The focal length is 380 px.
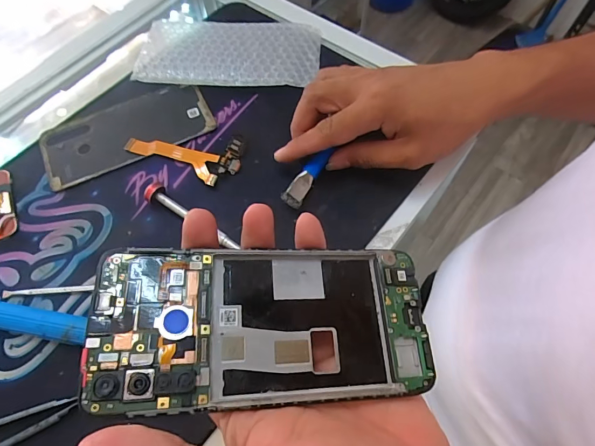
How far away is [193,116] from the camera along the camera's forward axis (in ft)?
1.175

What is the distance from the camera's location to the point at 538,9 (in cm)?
180.6

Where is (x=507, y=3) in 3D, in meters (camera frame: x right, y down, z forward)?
(1.013, -1.060, 1.811)

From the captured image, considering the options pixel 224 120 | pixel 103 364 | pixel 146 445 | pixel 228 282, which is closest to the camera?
pixel 146 445

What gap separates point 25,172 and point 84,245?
10.2cm

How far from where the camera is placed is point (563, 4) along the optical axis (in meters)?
1.593

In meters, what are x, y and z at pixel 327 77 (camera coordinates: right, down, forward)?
(0.023, -0.114, 0.294)

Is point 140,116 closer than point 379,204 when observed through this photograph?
No

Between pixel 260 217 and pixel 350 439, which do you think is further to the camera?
pixel 260 217

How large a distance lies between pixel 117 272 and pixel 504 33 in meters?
2.222

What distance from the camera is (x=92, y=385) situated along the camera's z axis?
0.483ft

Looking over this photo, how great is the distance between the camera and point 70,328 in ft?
0.836

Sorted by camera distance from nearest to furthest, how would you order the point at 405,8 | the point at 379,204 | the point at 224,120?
the point at 379,204, the point at 224,120, the point at 405,8

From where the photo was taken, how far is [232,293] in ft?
0.580

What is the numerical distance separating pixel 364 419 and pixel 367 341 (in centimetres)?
3.4

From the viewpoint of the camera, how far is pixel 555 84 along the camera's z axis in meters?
0.275

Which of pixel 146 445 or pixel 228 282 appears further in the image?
pixel 228 282

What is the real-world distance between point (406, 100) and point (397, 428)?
203mm

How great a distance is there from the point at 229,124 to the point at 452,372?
287 mm

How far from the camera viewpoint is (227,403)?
6.15 inches

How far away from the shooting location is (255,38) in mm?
380

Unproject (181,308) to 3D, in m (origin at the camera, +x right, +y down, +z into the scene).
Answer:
(-0.051, 0.038, 0.164)

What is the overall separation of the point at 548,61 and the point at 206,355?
1.001 ft
